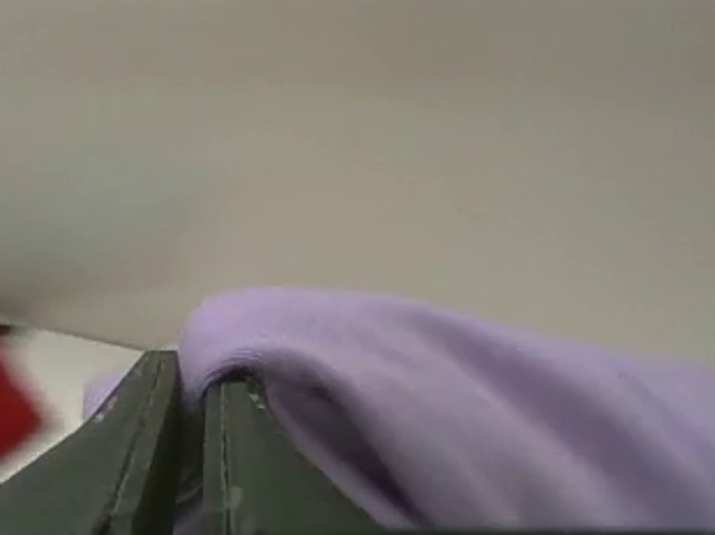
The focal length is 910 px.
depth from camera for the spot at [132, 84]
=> 646 millimeters.
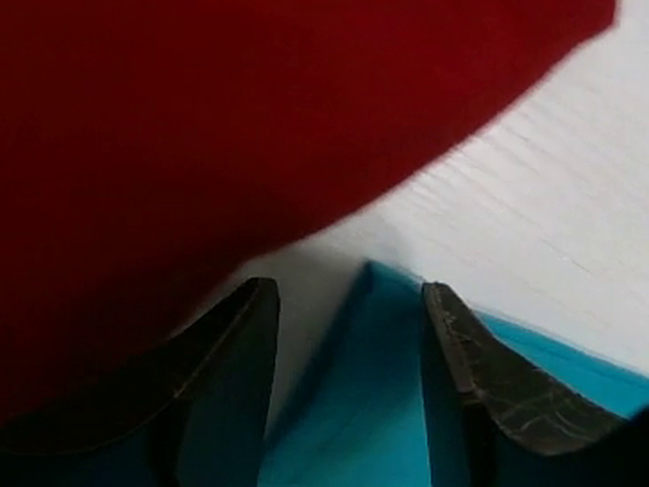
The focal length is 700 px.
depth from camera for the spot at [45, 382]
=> 147 millimeters.
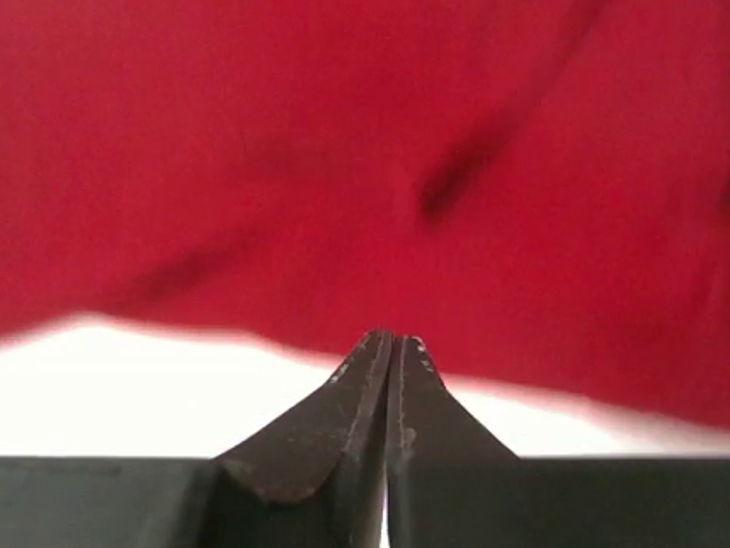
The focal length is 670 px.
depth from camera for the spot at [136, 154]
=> 376 millimeters.
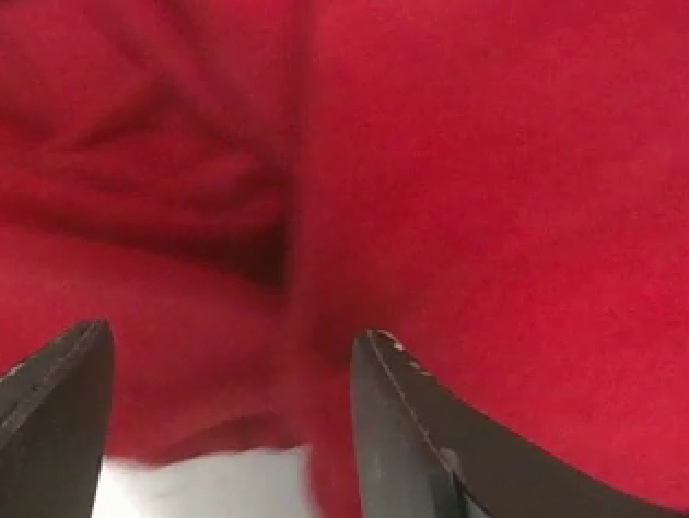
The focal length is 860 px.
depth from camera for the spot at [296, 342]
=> 178 millimeters.
